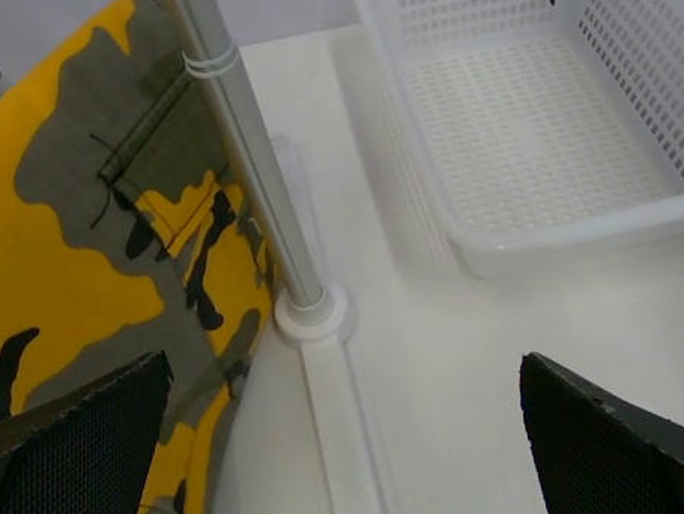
**What distance is point column 532, row 157 from the camera at (m)? Tell me briefly.**
Close to 0.529 metres.

**Where along the depth axis is point column 496, row 158, counting from the camera (m)? Answer in a sentence.**
It's roughly 0.532 metres from the lens.

**Which is the closer of the two, point column 409, row 451 or point column 581, row 510? Answer in a sentence.**
Point column 581, row 510 is closest.

**Check the photo: how much farther is point column 254, row 143 than point column 14, row 453 (m)? Tell me briefly.**
Around 0.204 metres, I think.

**In this picture, how far from the camera is point column 633, row 274 (m)? Answer in a sentence.**
That's 0.460 metres.

**What is the Euclidean distance between point column 14, row 453 and point column 532, row 157 (m)? Tell me briefly.**
Around 0.510 metres, point to point.

**So how far is point column 409, row 451 from point column 581, row 510 (m)? Tell me briefly.**
About 0.306 metres.

